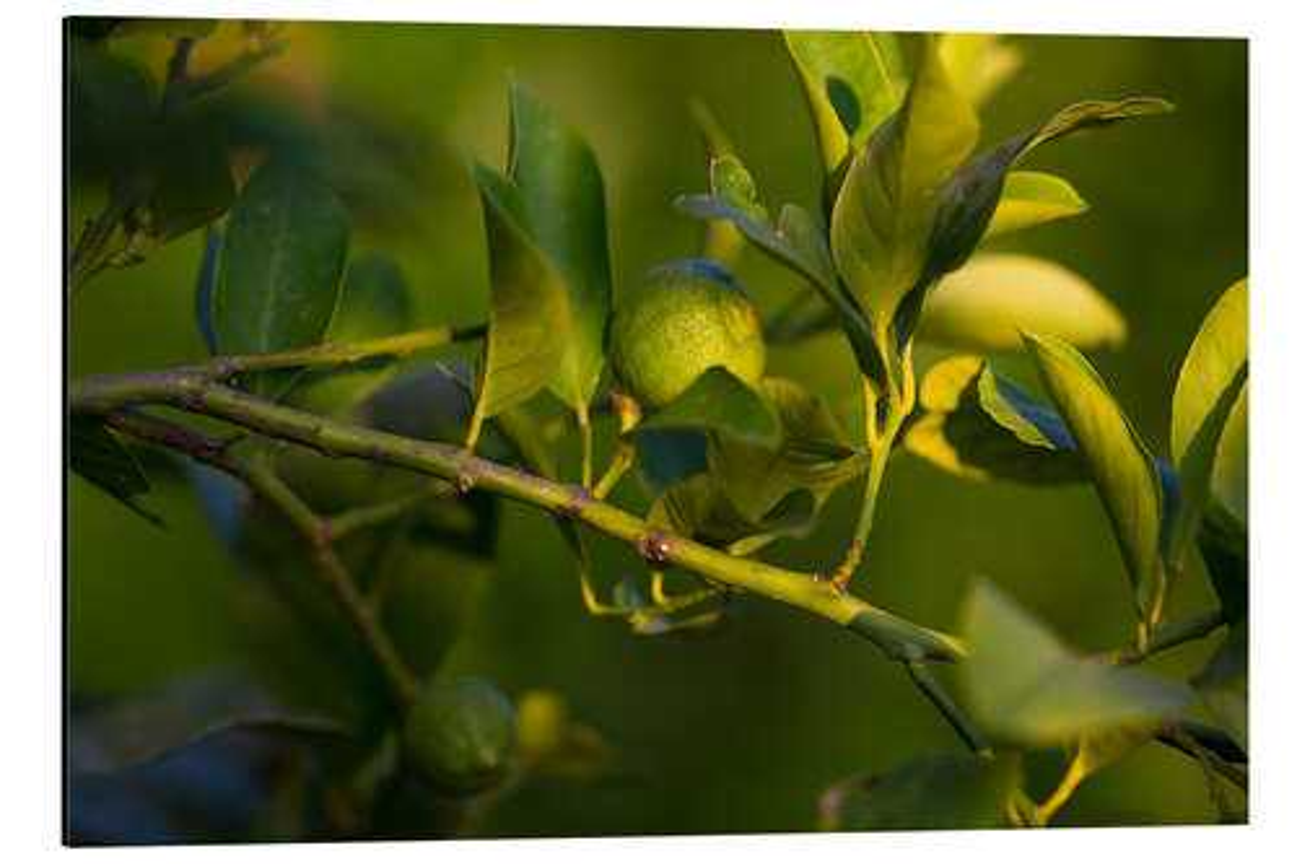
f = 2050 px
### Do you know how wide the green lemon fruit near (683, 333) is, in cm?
Approximately 3.6 cm.

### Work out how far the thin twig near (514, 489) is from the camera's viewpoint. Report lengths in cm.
Approximately 48.6 cm.

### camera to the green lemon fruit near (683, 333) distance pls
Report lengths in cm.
Approximately 48.0 cm.

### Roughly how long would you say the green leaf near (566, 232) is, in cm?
Approximately 8.4 cm.

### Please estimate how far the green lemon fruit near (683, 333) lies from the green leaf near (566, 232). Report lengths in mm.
Approximately 61 mm.

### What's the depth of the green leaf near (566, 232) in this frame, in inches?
Approximately 20.7 in.

